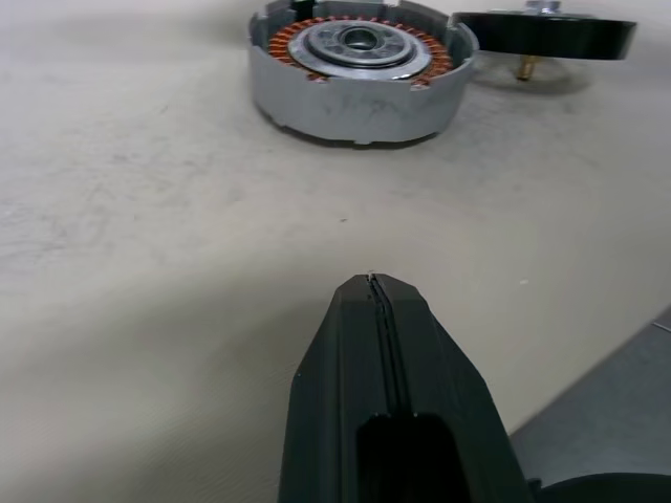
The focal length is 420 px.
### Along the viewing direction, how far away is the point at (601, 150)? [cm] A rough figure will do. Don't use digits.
Seventeen centimetres.

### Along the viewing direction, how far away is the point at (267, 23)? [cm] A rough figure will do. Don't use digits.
Eighteen centimetres.

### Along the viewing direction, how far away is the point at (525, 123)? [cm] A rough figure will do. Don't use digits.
Eighteen centimetres.

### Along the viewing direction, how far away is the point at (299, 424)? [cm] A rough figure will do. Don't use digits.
Six centimetres.

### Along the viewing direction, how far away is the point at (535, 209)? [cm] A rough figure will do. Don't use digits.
Fourteen centimetres.

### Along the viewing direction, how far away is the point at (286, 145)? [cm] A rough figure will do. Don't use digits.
Sixteen centimetres.

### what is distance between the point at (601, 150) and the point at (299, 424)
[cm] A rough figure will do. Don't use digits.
Seventeen centimetres.

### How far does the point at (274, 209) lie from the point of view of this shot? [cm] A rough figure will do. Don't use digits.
Fourteen centimetres.

